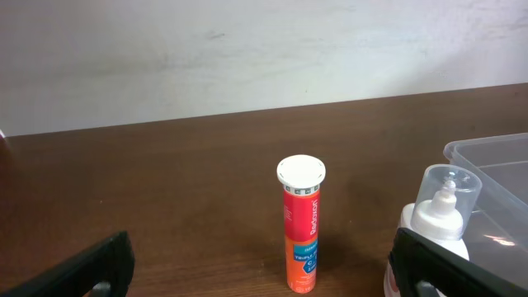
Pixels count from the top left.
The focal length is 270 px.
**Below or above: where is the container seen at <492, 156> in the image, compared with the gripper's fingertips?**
above

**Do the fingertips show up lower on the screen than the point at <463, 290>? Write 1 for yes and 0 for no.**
0

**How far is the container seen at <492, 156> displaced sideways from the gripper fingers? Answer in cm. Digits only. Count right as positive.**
22.8

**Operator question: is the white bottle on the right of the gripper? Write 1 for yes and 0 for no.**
1

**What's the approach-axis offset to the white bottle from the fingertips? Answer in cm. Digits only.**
7.6

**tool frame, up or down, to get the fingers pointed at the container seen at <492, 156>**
down

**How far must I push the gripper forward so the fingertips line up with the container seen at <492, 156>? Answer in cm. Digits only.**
16.6

